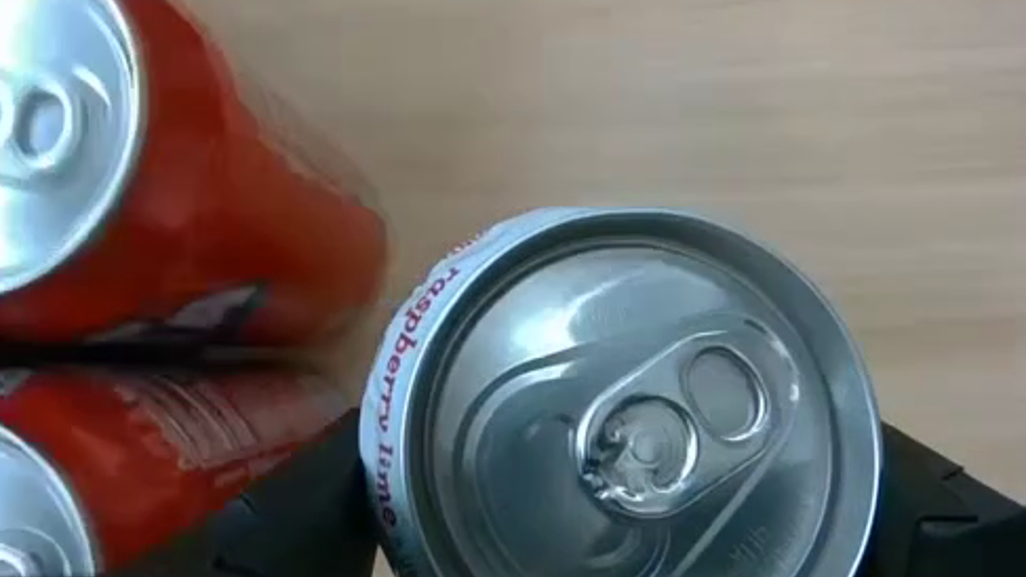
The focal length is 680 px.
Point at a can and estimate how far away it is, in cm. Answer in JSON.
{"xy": [618, 430], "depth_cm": 8.1}
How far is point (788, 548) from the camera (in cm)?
7.8
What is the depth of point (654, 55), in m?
0.213
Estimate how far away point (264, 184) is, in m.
0.123
